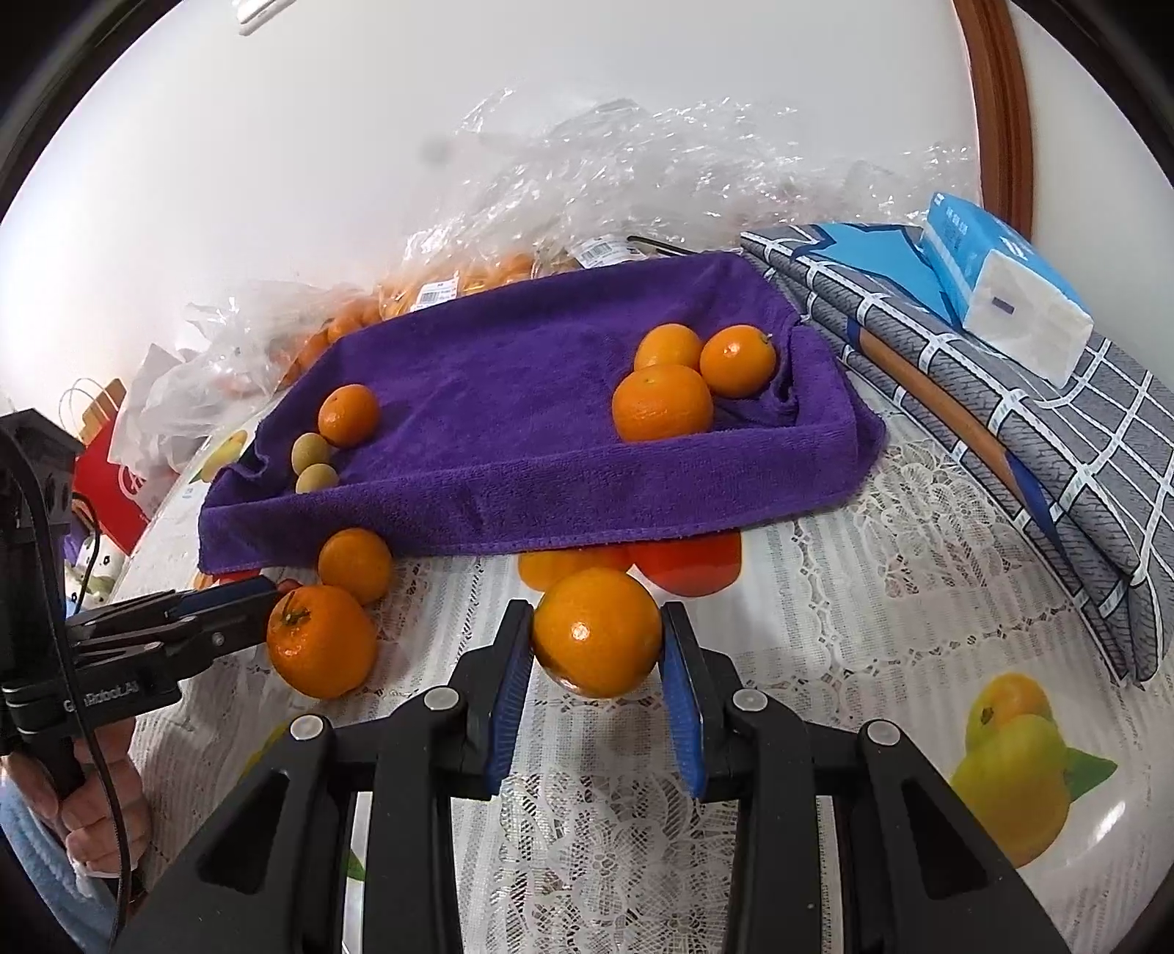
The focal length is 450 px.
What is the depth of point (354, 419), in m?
0.237
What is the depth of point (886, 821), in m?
0.044
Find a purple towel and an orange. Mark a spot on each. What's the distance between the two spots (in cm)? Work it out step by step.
Purple towel: pixel (513, 411), depth ≈ 23.5 cm
Orange: pixel (596, 632), depth ≈ 9.7 cm
Gap in the image plane ≈ 8.8 cm
Depth gap = 23.5 - 9.7 = 13.8 cm
Distance = sqrt(gap in the image plane^2 + depth gap^2) = sqrt(8.8^2 + 13.8^2) = 16.4 cm
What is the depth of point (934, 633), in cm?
11.1
